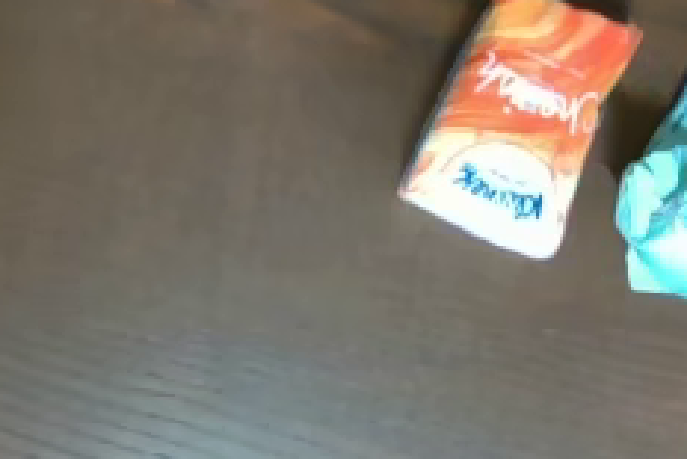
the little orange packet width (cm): 4.5
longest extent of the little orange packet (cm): 7.2
